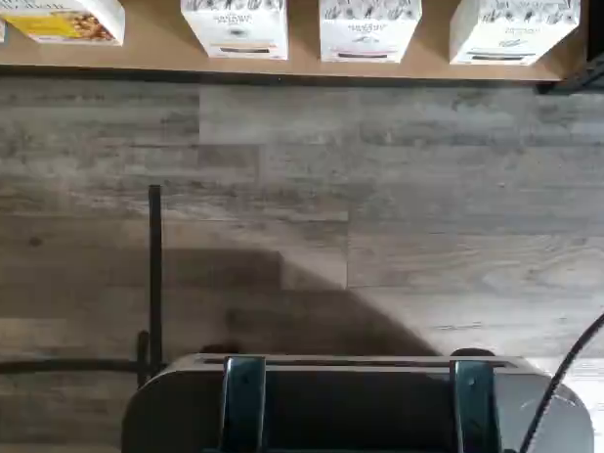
the dark mount at (359, 408) distance to camera: 22 inches
Euclidean distance the dark mount at (359, 408) to point (265, 297): 17 inches
point (485, 157) camera distance: 38 inches
